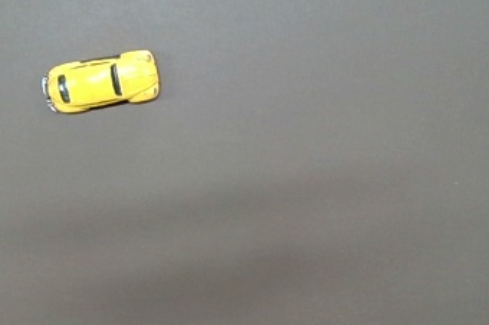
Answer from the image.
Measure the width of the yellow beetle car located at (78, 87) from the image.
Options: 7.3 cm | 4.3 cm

4.3 cm

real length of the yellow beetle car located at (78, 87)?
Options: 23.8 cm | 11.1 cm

11.1 cm

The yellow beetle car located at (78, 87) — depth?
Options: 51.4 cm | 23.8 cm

51.4 cm

